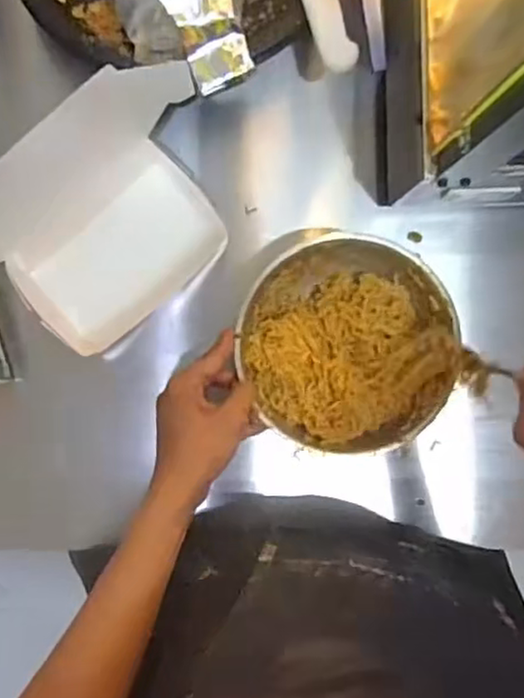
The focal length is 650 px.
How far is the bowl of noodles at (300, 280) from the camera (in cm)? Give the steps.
Endpoints: (235, 338), (461, 338)
Actual span ≈ 20.6 cm
Span in pixels = 461 - 235 = 226 px
Depth = focal length × actual span / span in pixels = 650 × 20.6 / 226 = 59.2 cm
